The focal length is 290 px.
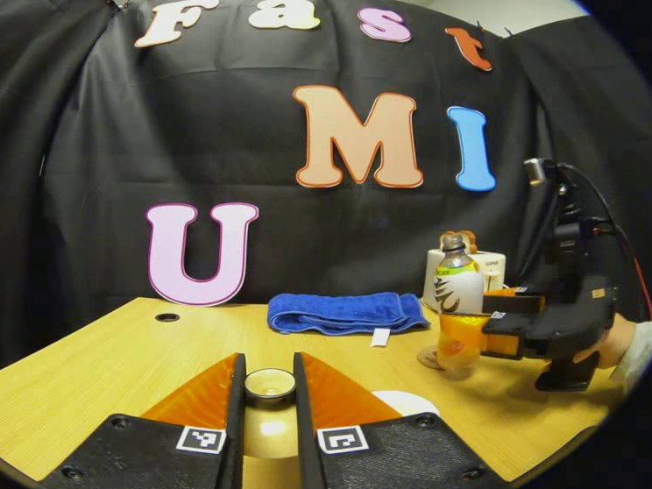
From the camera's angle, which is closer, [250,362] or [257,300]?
[250,362]

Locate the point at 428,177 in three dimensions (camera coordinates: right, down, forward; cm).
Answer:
(29.3, -20.4, 72.7)

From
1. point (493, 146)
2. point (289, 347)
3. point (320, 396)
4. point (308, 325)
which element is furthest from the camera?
point (493, 146)

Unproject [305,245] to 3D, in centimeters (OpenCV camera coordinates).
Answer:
(-5.1, 0.4, 70.4)

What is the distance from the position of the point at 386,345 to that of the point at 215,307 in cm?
41.1

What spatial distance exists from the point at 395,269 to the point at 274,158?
0.459 m

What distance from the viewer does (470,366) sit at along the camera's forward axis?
30.5 cm

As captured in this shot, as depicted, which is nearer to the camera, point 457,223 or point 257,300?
point 257,300

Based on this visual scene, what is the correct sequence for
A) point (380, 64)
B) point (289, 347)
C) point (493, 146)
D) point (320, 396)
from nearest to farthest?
point (320, 396) → point (289, 347) → point (380, 64) → point (493, 146)

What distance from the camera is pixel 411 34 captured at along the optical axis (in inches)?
26.55

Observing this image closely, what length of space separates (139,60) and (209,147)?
0.475 meters

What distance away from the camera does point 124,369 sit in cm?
26.9

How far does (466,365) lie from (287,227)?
21.02 inches

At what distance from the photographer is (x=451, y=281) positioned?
291mm

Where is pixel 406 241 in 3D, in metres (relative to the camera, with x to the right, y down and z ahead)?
(0.222, -0.007, 0.751)

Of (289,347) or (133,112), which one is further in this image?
(133,112)

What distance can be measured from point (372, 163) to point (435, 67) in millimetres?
484

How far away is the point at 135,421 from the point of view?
2.38 inches

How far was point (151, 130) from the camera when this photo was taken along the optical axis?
0.612 metres

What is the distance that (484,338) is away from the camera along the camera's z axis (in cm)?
22.7

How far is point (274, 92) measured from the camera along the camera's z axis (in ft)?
2.045

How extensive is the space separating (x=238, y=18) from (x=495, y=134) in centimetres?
93.2

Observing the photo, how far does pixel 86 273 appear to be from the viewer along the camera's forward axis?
52.4cm
